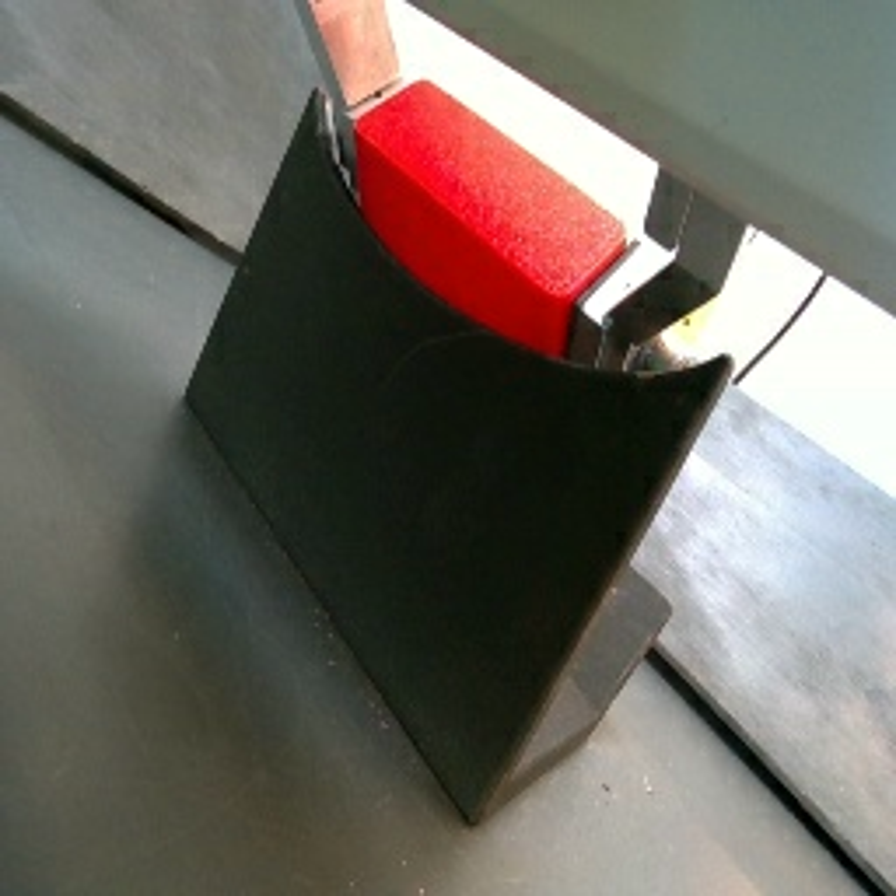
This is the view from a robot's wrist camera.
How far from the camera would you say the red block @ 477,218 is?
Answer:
It's roughly 0.112 m from the lens.
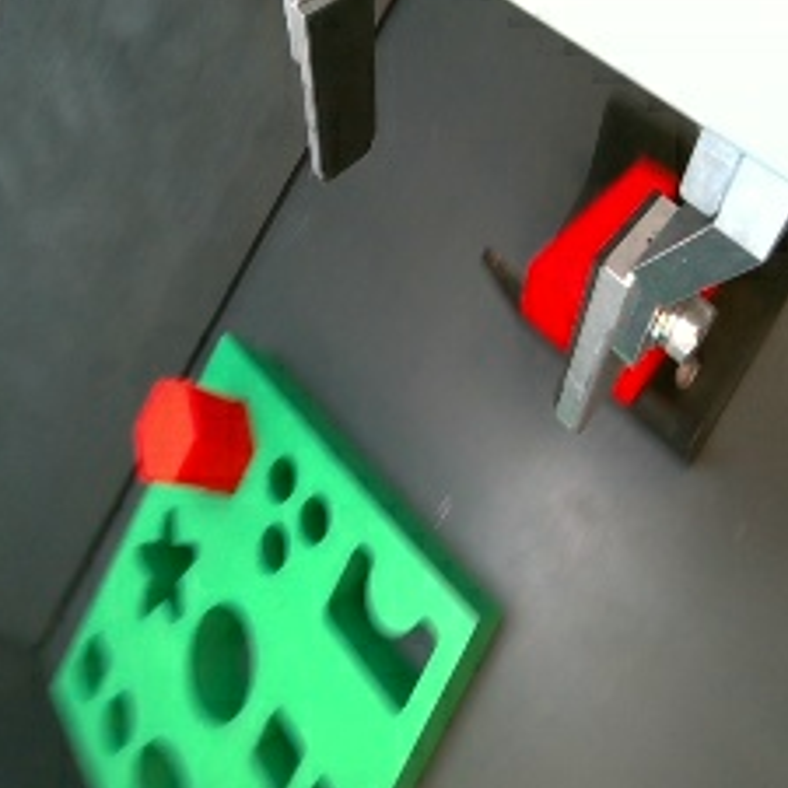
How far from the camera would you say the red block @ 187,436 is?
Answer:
It's roughly 0.313 m from the lens.
